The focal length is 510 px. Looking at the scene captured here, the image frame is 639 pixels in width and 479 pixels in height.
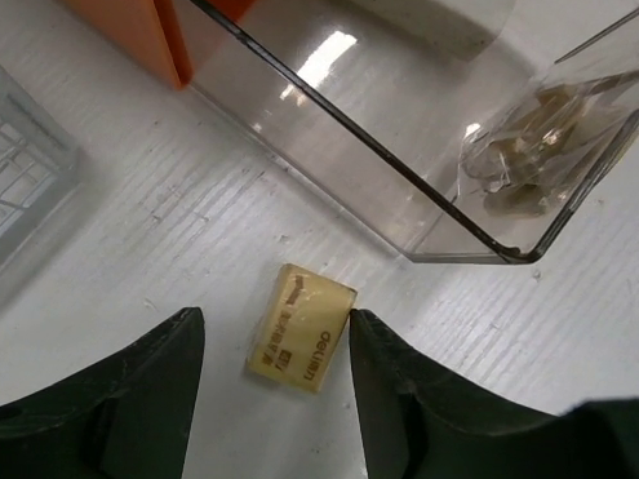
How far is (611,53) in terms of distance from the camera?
121 mm

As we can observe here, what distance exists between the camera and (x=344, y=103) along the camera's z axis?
16.1 cm

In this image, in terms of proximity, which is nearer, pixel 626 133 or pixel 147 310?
pixel 626 133

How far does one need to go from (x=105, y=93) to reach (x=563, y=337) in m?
0.163

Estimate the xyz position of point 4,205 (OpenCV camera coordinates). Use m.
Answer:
(-0.093, -0.010, 0.144)

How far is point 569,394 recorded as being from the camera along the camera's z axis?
16.5 centimetres

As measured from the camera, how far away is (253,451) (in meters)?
0.150

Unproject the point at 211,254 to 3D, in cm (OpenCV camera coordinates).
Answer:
(-3.3, 0.5, 15.2)

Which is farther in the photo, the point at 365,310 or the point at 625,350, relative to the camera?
the point at 625,350

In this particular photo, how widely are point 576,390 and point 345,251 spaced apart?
0.089 metres

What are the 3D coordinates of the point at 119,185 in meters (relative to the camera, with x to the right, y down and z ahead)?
(-0.060, -0.016, 0.149)

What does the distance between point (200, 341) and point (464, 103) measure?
111mm

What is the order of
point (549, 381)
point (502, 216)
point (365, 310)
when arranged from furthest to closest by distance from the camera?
point (549, 381) > point (365, 310) > point (502, 216)

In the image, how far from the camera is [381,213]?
15.9cm

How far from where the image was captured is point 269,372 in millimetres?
141

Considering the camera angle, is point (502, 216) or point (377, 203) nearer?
point (502, 216)

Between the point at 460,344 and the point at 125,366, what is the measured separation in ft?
0.346

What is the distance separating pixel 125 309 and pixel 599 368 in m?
0.152

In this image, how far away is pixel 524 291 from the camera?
0.165 meters

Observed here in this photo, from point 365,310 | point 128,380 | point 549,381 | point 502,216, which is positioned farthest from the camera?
point 549,381

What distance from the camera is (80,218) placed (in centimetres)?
14.7

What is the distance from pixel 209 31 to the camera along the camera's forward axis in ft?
0.326

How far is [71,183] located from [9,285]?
0.035 m
